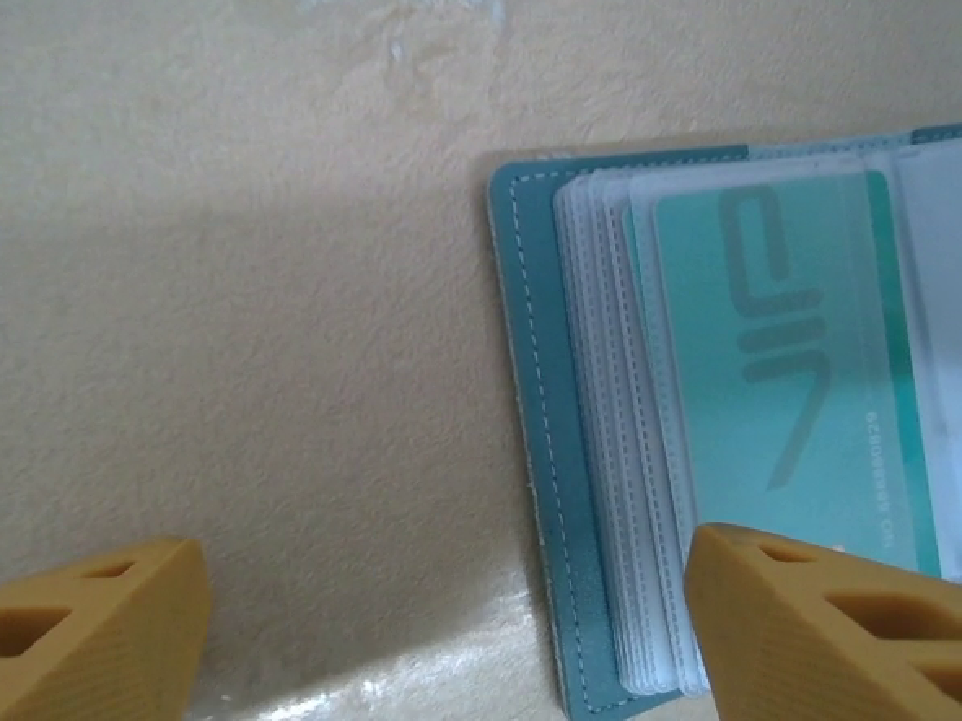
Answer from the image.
wrist image vertical delta from the gripper axis to the teal credit card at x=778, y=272: up 29 mm
forward TCP travel left to the teal credit card: 41 mm
required lateral move for the teal credit card: right
